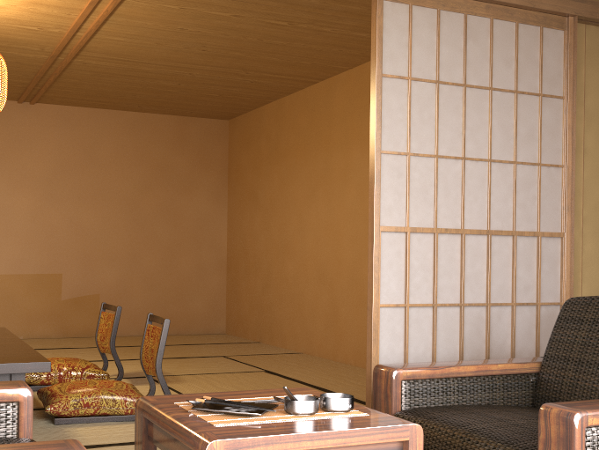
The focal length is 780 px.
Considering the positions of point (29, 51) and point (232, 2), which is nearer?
point (232, 2)

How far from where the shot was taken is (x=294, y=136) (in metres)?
7.64

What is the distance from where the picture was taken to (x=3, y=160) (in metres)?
7.97

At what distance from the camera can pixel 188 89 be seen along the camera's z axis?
7.50 metres

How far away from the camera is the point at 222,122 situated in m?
9.13

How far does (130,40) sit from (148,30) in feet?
0.98

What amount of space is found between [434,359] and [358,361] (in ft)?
11.1

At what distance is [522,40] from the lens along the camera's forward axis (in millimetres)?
4921

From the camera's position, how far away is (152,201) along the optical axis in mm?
8699

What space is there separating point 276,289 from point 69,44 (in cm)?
320

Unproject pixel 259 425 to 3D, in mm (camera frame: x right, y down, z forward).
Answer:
(-91, 450, 1732)

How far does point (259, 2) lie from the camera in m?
4.99

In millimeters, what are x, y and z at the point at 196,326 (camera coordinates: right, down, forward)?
(-1185, 1165, 8885)

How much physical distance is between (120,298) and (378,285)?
5.97 metres

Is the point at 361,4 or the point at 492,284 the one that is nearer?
the point at 492,284

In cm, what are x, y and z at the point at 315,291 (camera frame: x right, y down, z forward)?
(14, 61, 715)

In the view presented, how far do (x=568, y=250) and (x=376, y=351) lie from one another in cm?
104

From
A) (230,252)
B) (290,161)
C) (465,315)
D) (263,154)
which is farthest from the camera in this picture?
(230,252)

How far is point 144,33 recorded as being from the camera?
18.6ft

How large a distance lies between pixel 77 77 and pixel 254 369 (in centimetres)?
310

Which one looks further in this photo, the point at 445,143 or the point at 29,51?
the point at 29,51

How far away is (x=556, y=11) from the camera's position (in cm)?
343

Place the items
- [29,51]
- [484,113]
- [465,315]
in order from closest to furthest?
[465,315]
[484,113]
[29,51]
